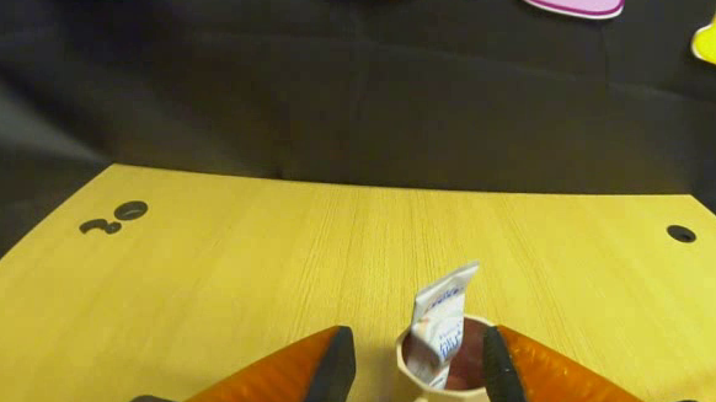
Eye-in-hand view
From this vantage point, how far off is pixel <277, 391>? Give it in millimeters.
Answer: 109
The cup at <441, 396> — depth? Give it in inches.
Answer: 8.0
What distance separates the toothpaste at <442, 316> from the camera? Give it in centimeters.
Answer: 22.5
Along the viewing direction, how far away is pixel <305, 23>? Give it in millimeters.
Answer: 413
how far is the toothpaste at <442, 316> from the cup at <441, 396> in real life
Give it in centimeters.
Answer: 5.7
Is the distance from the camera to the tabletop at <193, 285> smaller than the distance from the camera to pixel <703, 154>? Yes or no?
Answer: Yes
